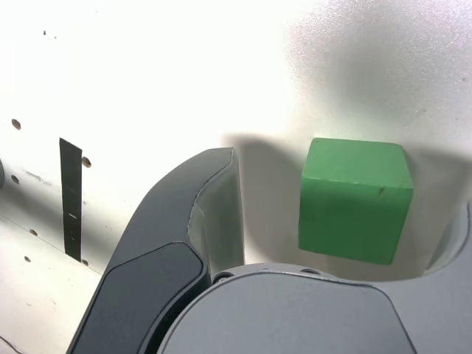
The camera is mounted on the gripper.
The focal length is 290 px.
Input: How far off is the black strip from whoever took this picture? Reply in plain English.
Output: Around 21.5 cm.
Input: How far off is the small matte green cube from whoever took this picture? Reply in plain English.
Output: Around 11.0 cm.
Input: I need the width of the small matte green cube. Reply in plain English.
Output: Around 3.9 cm across.
